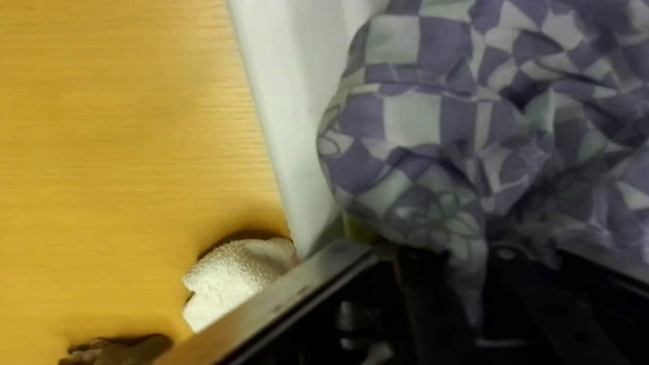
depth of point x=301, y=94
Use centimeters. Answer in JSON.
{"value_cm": 19.2}
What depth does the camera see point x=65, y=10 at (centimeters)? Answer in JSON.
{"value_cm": 35.4}
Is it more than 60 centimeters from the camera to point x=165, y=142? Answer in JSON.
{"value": false}
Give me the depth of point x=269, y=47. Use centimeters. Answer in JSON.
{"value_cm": 18.4}
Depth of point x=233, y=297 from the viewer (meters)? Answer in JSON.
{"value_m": 0.418}
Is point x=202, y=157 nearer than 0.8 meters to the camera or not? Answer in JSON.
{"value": true}
